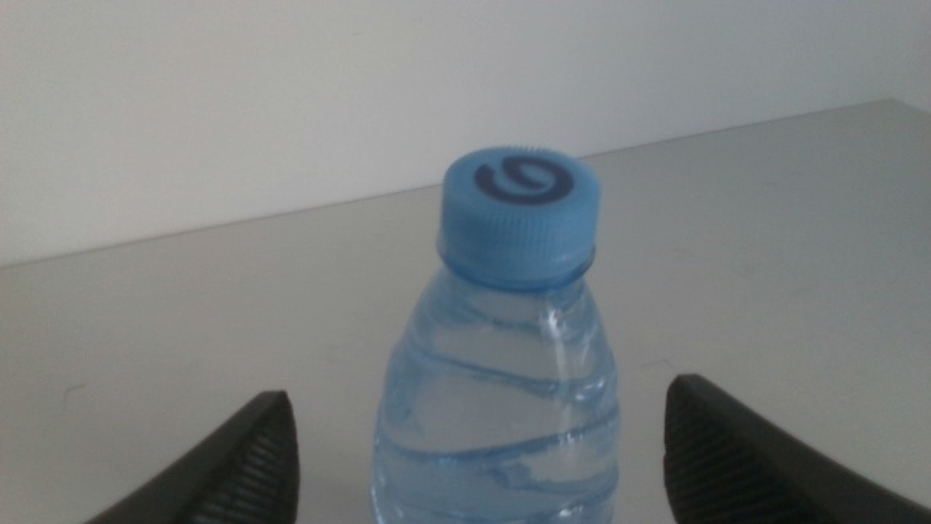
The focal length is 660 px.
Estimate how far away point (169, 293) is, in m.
0.355
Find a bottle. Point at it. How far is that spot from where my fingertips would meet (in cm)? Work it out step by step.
Where the fingertips would meet: pixel (493, 424), depth ≈ 11.9 cm
Bottle: pixel (521, 465), depth ≈ 27.3 cm
Forward = object depth - fingertip depth = 27.3 - 11.9 = 15.4 cm
Right of the fingertips ≈ 1.6 cm
Down from the fingertips ≈ 5.4 cm
Total distance = √(forward² + right² + down²) = √(15.4² + 1.6² + 5.4²) = 16.4 cm
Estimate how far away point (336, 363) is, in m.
0.318
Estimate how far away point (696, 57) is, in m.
0.510
